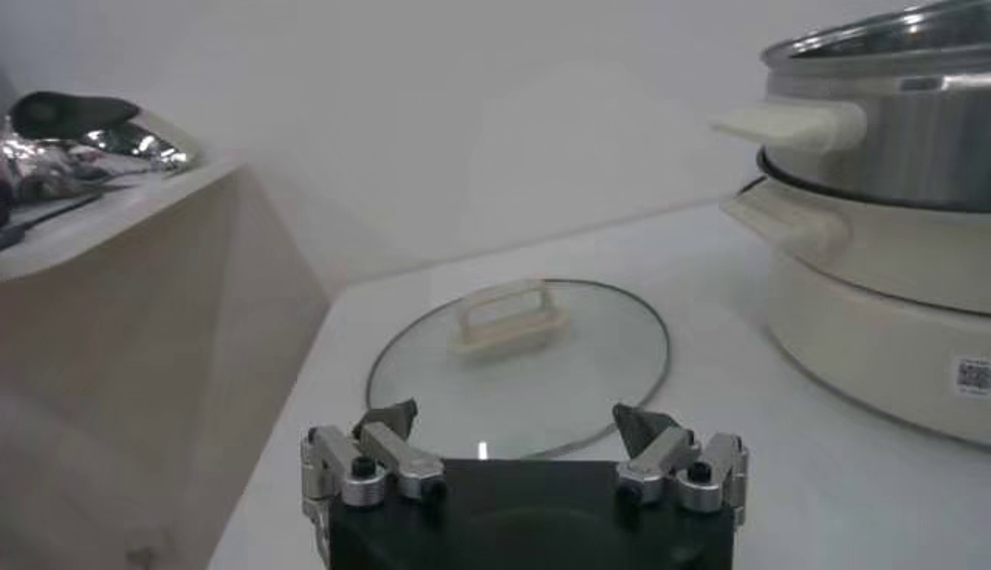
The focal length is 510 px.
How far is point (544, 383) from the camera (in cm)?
42.9
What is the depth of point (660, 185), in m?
0.69
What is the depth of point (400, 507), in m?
0.14
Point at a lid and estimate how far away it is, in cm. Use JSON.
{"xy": [519, 369], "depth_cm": 45.3}
